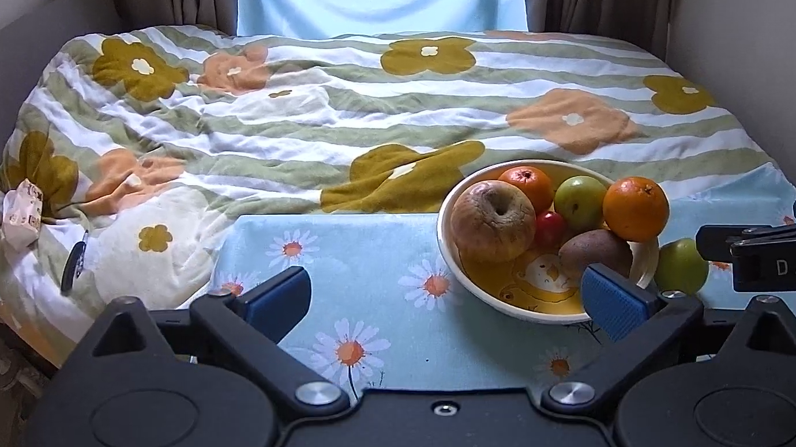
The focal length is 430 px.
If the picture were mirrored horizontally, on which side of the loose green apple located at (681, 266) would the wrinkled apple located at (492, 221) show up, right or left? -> right
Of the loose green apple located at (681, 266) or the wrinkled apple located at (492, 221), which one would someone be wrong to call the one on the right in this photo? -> the wrinkled apple
